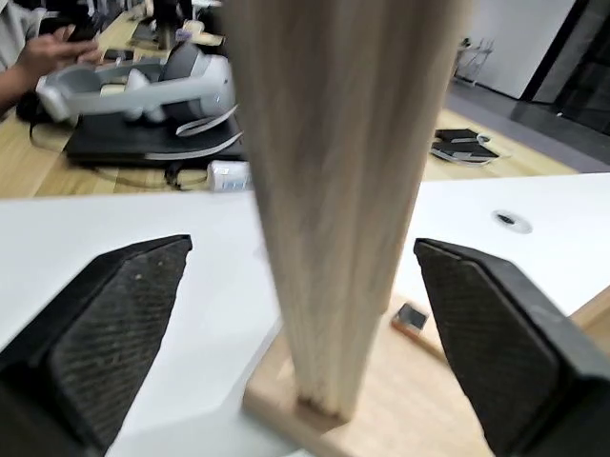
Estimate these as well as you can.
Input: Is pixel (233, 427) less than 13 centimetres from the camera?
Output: No
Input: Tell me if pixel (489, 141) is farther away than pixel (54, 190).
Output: Yes
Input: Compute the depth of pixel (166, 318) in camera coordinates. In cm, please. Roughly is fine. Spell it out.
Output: Eight centimetres
